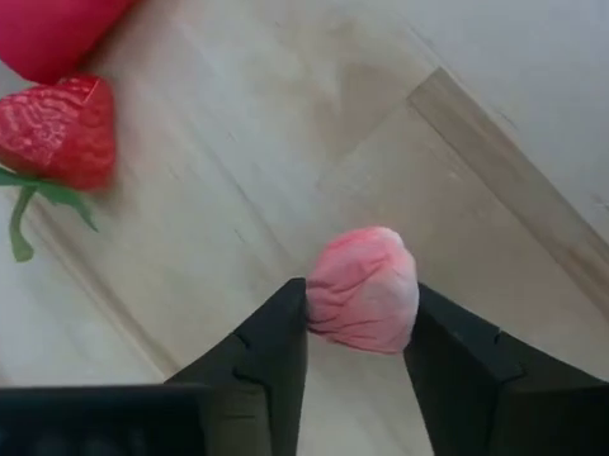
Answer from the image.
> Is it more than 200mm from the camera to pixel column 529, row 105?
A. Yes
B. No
B. No
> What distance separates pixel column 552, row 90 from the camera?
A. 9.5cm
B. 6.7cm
A. 9.5cm
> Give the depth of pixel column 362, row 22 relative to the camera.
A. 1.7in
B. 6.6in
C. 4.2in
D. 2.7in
C. 4.2in
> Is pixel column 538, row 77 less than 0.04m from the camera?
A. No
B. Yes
A. No
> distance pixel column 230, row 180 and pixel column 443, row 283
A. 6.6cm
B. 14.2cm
A. 6.6cm
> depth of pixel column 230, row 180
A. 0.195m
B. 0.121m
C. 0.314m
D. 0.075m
B. 0.121m
